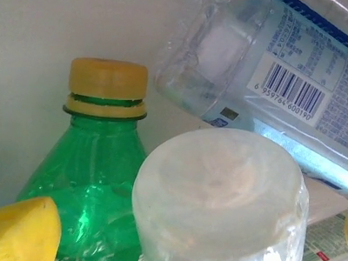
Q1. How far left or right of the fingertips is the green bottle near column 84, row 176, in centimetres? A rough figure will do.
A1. left: 4 centimeters

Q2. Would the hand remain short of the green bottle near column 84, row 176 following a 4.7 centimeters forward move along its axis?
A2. no

